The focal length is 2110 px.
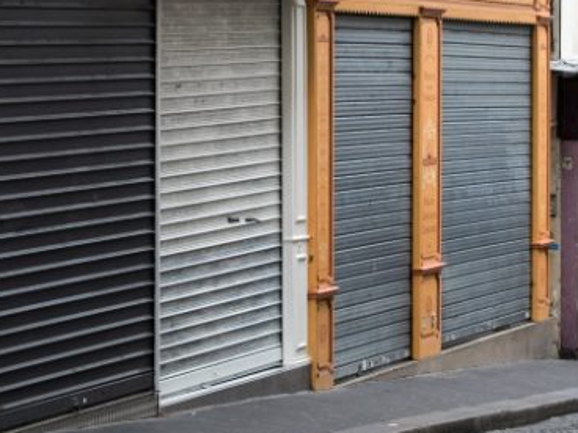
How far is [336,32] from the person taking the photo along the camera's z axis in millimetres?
16667

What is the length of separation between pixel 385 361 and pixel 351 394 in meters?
1.80

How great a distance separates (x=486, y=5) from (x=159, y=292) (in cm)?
695

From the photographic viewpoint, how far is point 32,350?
12.4 metres

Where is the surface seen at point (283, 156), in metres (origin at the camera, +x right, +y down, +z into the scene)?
(-0.04, -0.45, 15.78)

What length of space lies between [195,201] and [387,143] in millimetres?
3692

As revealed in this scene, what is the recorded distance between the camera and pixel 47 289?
41.3 feet

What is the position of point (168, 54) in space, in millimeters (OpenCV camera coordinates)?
(-795, -1077, 13957)

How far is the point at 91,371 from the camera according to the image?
518 inches

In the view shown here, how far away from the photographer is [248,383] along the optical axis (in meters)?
15.2

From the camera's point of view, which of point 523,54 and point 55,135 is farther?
point 523,54

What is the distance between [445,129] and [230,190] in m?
4.54

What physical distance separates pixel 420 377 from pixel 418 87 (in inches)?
98.3

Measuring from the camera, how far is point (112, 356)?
44.0 ft

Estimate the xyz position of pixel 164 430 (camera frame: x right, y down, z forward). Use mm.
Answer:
(-767, 1314, 13010)

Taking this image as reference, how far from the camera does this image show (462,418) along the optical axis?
1458 centimetres

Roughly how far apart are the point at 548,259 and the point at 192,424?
8.87 m

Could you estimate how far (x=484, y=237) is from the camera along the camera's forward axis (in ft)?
65.8

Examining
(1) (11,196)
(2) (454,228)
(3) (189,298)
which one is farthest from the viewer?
(2) (454,228)

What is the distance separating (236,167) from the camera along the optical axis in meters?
15.0

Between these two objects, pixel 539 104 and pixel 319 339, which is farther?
pixel 539 104

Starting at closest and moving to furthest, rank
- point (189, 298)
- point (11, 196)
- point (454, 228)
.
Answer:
point (11, 196) → point (189, 298) → point (454, 228)

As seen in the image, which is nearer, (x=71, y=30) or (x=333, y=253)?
(x=71, y=30)
